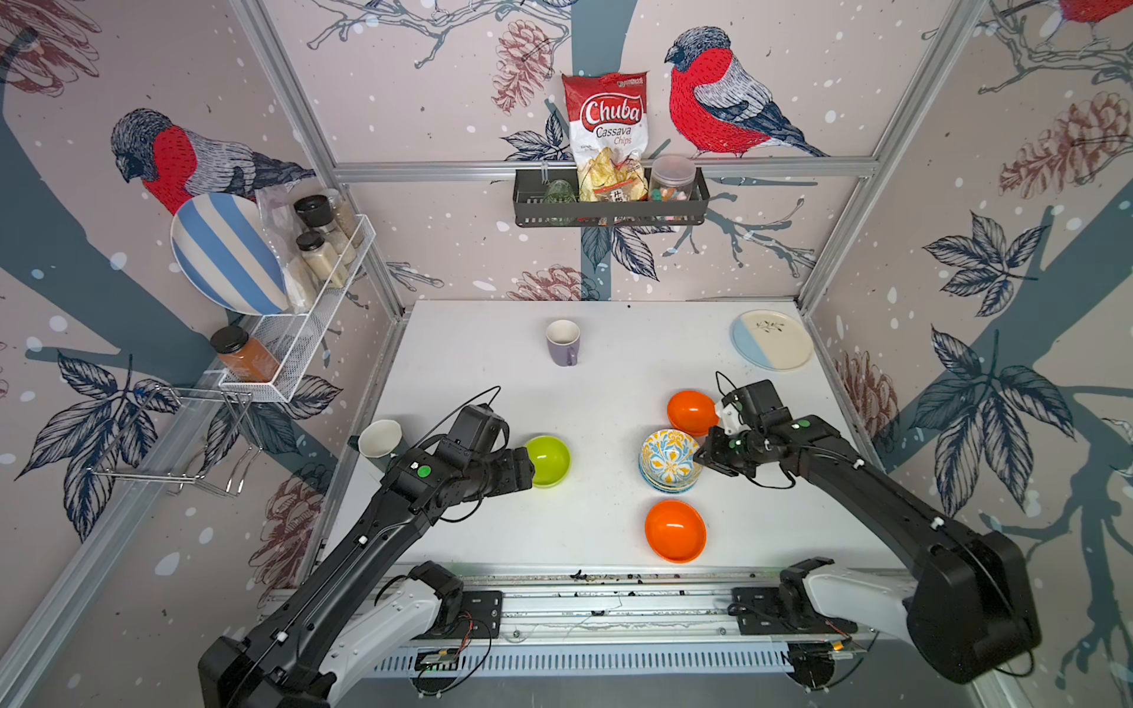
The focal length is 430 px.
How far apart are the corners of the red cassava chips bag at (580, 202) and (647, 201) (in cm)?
14.2
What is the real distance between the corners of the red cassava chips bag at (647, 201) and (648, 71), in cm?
24.4
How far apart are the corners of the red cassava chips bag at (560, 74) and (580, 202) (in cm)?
22.7
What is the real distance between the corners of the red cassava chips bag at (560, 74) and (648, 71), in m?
0.184
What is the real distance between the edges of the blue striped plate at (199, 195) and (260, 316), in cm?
20.1
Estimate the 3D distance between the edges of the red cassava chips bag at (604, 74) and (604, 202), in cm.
23.2
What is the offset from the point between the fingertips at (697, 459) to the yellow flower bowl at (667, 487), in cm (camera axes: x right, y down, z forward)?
-6.2, 4.8, -2.2
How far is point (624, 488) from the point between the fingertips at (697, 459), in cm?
16.7
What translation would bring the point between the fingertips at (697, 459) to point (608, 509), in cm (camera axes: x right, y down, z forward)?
-17.2, 10.9, 2.9
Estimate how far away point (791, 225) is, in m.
1.120
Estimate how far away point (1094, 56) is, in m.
0.563
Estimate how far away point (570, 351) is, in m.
1.023
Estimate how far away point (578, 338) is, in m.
1.028
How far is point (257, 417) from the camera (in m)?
0.763
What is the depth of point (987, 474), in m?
0.726
